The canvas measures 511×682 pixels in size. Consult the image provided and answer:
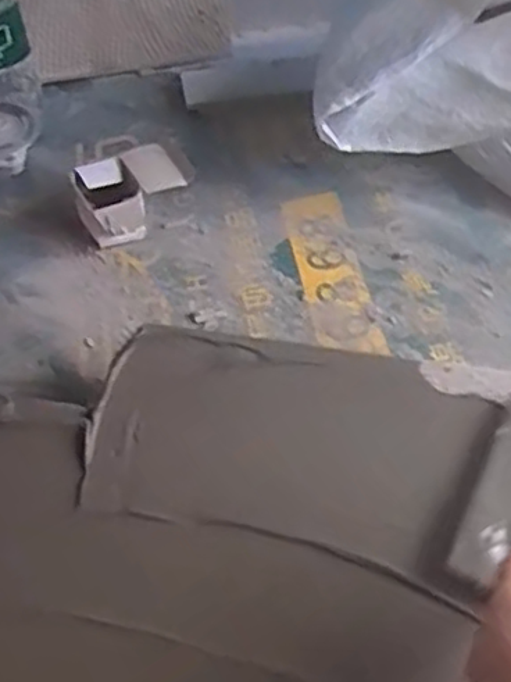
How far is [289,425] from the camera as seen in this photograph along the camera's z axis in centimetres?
69.5

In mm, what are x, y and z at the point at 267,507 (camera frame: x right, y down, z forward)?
(9, 132, 671)

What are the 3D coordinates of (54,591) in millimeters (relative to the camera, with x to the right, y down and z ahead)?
(-145, 179, 607)

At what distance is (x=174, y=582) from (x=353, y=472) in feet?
0.55

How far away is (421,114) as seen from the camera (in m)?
0.85

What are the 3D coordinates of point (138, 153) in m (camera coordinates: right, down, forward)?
(-0.127, -0.204, 0.884)

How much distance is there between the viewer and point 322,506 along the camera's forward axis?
26.18 inches

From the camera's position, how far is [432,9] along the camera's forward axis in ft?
2.71

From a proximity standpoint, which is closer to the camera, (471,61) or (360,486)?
(360,486)

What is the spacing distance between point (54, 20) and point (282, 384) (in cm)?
58.8

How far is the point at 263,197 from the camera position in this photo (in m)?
0.93

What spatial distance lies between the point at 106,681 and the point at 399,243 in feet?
1.73

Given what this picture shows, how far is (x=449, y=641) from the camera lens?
0.56 m

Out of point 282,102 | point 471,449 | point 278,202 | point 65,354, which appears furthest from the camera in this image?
point 282,102

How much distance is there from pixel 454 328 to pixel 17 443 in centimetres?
43.1

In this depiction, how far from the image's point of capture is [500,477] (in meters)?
0.64

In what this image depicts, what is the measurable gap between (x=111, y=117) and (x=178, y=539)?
1.911 feet

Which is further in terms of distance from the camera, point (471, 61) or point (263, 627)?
point (471, 61)

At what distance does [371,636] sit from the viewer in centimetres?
57.0

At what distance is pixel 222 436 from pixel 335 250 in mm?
284

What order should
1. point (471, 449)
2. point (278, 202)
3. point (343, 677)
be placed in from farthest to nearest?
point (278, 202)
point (471, 449)
point (343, 677)

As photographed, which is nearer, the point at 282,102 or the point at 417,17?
the point at 417,17

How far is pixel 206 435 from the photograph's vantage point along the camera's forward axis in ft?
2.27
